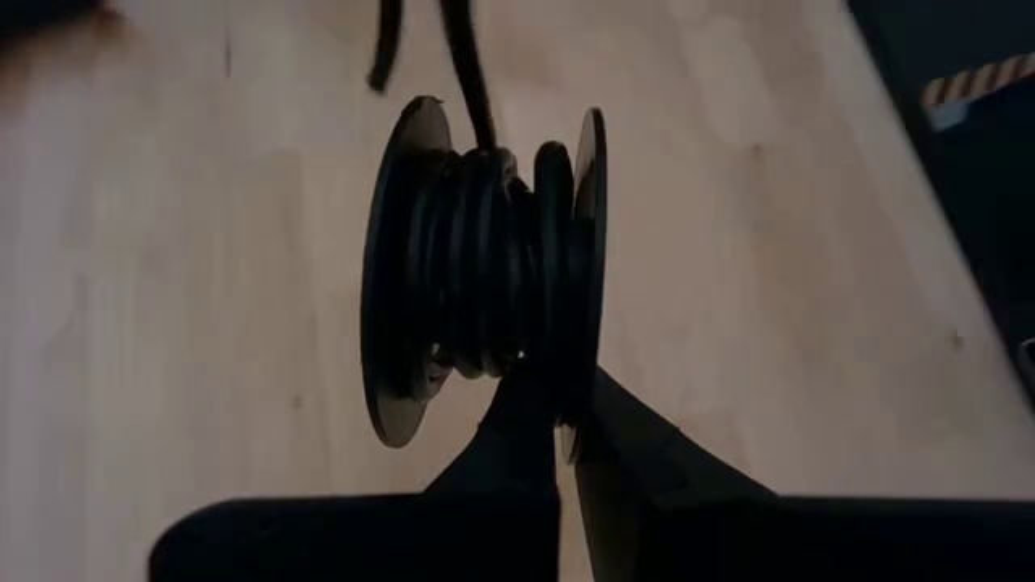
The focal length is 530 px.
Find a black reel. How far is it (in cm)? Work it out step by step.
Pixel: (482, 259)
Edges: (365, 269), (602, 283)
Size in the image = sqrt((602 - 365)^2 + (283 - 269)^2) = 237 px
Actual size ≈ 4.1 cm
Depth = focal length * actual size / size in the image = 530 * 4.1 / 237 = 9.2 cm
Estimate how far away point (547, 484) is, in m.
0.061
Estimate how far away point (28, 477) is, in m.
0.275
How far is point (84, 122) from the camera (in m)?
0.332
